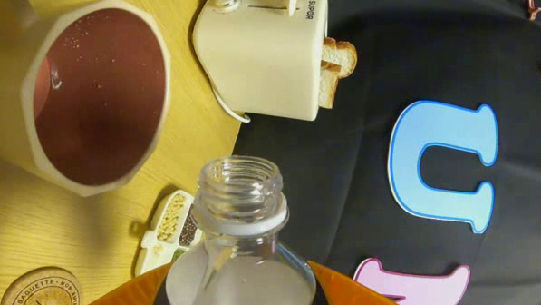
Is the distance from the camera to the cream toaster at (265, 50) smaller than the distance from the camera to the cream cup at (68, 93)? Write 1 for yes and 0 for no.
0
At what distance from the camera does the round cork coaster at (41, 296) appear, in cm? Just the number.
15.9
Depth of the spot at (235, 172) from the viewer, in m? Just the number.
0.101
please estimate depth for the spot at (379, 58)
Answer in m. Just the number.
0.667
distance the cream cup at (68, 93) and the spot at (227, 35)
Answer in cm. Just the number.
21.5
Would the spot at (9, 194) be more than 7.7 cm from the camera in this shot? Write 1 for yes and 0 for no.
1
